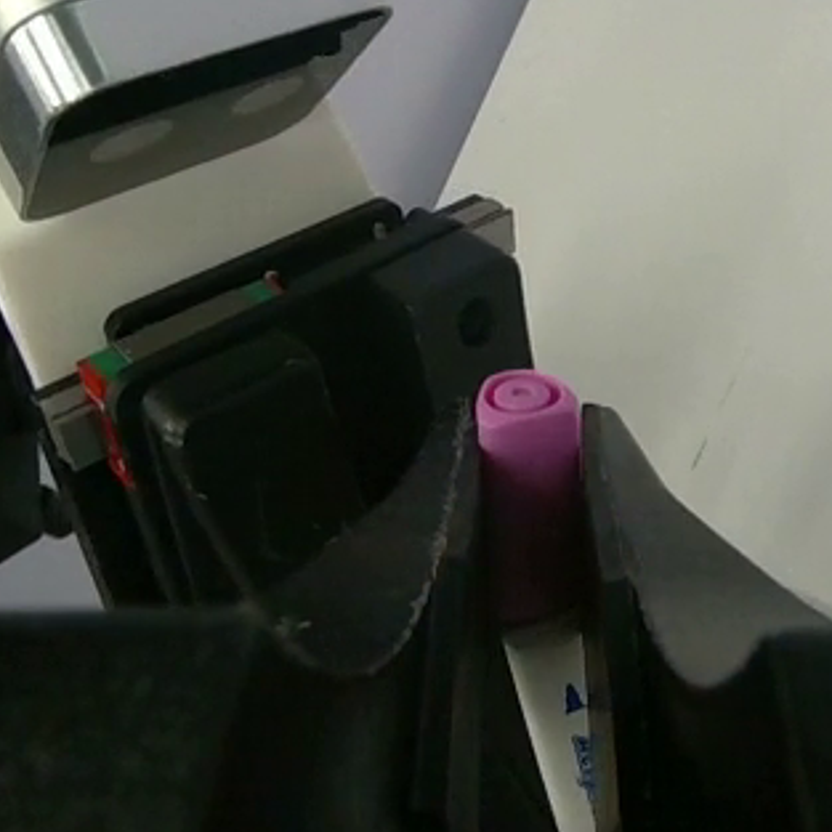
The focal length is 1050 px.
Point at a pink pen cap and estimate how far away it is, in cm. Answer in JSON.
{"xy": [527, 410], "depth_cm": 11.9}
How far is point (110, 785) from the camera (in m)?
0.03
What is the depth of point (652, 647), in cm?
7.1
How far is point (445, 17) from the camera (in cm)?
76.1
